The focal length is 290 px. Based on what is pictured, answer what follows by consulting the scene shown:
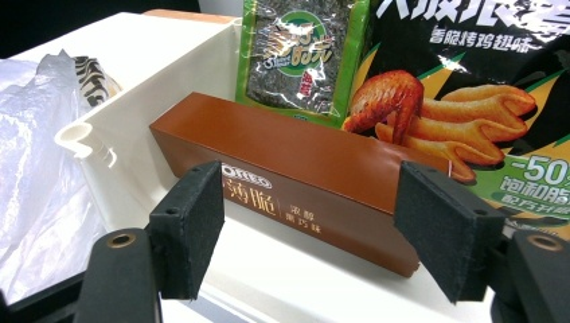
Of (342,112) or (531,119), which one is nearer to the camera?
(531,119)

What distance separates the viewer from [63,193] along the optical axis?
0.169 m

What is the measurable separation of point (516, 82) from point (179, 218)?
0.153 m

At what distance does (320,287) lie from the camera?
0.165 meters

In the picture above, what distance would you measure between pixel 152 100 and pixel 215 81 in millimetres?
68

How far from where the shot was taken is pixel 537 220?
154mm

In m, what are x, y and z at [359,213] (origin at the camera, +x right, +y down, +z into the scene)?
(0.038, 0.026, 0.147)

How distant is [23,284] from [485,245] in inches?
7.80

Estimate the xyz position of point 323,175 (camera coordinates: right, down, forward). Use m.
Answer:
(0.021, 0.008, 0.156)

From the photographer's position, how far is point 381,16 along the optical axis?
0.165 metres

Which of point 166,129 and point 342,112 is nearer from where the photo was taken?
point 166,129

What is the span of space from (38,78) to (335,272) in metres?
0.229

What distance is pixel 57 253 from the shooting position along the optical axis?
15.9 centimetres

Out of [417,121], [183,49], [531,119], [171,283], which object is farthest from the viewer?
[183,49]

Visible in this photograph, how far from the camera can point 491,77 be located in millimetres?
135

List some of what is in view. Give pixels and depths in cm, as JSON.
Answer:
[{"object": "brown box", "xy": [296, 182], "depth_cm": 15.6}]

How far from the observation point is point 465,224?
0.065 meters

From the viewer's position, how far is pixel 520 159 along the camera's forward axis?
13.9 centimetres
